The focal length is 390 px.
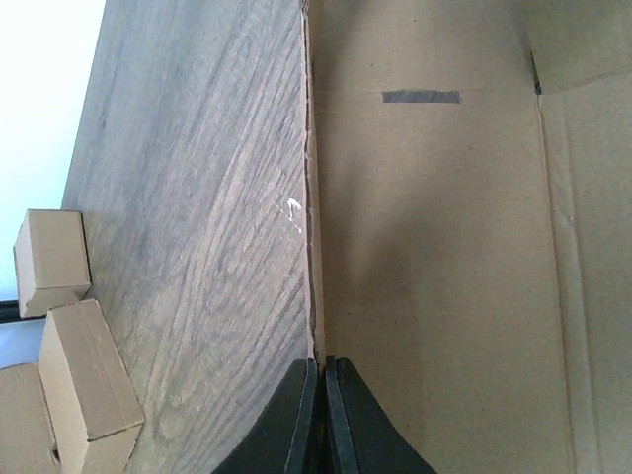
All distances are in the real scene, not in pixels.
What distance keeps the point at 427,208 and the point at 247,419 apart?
219 millimetres

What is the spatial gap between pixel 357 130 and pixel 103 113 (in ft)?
1.52

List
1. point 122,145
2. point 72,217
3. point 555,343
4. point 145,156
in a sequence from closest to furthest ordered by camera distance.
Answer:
point 555,343
point 145,156
point 122,145
point 72,217

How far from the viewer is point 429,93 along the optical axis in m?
0.14

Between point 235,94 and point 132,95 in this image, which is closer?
point 235,94

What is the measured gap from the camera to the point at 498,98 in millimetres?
140

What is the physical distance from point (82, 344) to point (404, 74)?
0.45 m

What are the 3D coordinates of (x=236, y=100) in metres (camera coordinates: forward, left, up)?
(0.286, 0.062, 0.104)

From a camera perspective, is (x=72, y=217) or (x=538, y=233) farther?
(x=72, y=217)

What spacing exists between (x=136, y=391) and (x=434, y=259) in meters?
0.39

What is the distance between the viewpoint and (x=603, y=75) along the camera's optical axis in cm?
12.9

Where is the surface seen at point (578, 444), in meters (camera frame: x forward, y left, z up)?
(0.129, -0.087, -0.069)

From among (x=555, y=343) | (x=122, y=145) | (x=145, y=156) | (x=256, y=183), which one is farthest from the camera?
(x=122, y=145)

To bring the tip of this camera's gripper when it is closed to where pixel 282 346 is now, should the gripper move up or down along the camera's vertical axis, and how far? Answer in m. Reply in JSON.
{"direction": "down", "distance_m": 0.034}

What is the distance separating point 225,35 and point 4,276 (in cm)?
62.4

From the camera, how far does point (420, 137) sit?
13.7 centimetres

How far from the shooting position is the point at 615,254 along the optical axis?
12.8 cm

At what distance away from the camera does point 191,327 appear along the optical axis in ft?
1.08

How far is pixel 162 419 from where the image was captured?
1.204ft

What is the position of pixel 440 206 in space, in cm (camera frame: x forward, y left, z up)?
(13.4, -4.2, 1.2)

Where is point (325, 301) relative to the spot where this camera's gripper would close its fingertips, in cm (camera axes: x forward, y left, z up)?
(3.4, -0.1, 1.4)

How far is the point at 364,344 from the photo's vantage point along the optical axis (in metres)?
0.13

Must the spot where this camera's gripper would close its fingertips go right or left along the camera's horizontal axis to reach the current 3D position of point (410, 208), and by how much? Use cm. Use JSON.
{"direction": "right", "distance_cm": 3.1}

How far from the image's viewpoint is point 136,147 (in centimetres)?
40.9

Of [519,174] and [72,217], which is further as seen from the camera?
[72,217]

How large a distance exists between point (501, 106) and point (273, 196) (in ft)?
0.51

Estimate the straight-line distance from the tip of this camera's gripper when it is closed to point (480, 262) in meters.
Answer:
0.07
